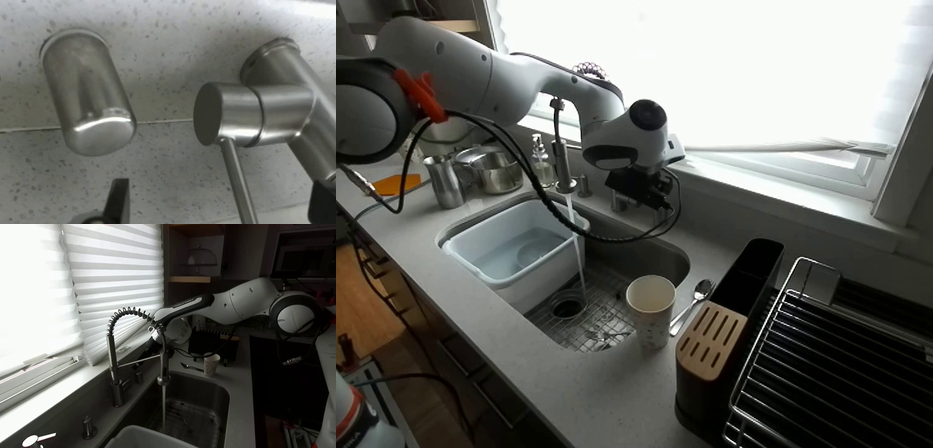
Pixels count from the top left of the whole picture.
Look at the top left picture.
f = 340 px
the steel cylinder at (87,91) span: 7.8 cm
the steel cylinder at (87,91) aperture needed: 3.9 cm
larger camera distance the faucet at (327,123) or the steel cylinder at (87,91): the faucet
